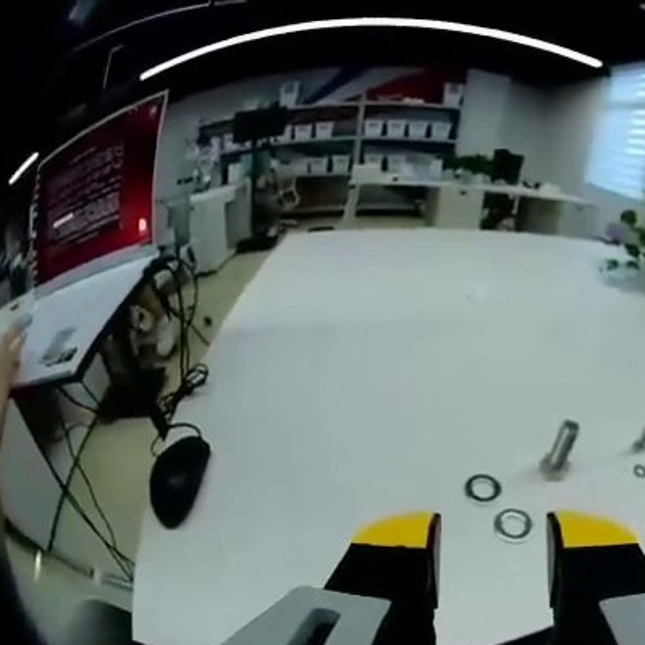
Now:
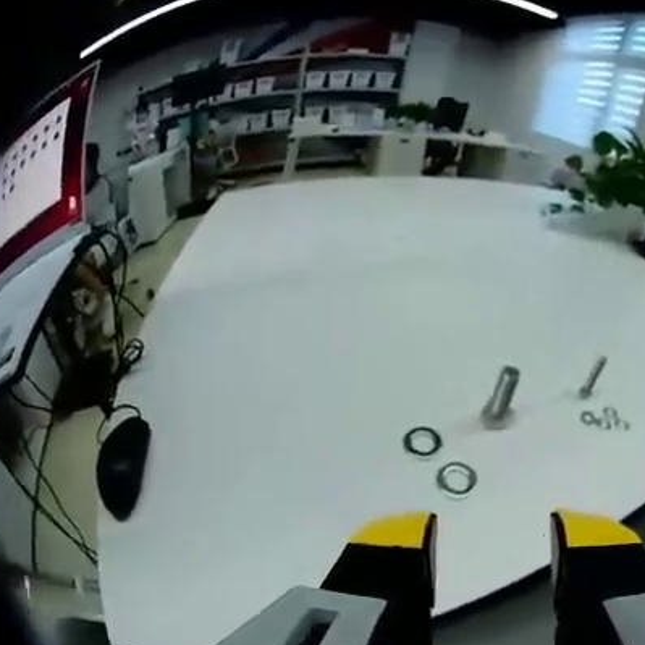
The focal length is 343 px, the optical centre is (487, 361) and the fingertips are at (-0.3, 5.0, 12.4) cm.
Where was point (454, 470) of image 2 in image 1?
[511, 516]
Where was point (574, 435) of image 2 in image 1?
[627, 487]
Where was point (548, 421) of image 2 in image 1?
[604, 473]
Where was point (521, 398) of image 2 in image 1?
[579, 451]
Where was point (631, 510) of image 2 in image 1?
out of view
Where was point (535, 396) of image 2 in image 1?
[592, 450]
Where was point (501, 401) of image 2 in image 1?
[560, 453]
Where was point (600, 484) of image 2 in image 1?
out of view
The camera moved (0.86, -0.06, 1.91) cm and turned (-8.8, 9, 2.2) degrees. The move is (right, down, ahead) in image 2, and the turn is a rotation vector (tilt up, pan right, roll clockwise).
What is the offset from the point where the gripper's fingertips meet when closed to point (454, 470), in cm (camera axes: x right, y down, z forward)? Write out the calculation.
In image 1: (511, 516)
Lens distortion: too large to triangulate
Depth ≈ 29.6 cm
Right of the camera ≈ -3.0 cm
Down from the camera ≈ 9.8 cm
From the fingertips = (right, down, depth) - fingertips = (-3.0, 9.8, 29.6) - (-0.3, 5.0, 12.4) = (-2.7, 4.8, 17.2) cm
Between the fingers? no
